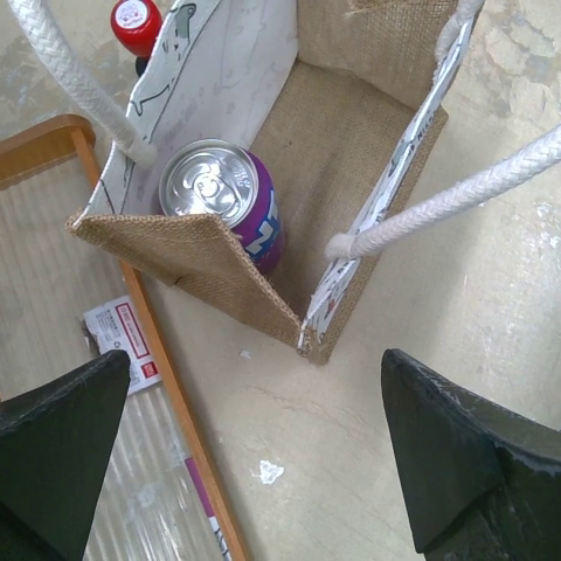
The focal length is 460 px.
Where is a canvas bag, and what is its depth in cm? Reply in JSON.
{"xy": [316, 84], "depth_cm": 36.6}
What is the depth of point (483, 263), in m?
0.34
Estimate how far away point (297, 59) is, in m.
0.36
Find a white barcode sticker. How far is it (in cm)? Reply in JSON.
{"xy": [113, 326], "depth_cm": 32.8}
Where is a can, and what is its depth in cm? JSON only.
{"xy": [212, 175], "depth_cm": 24.2}
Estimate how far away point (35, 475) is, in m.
0.09
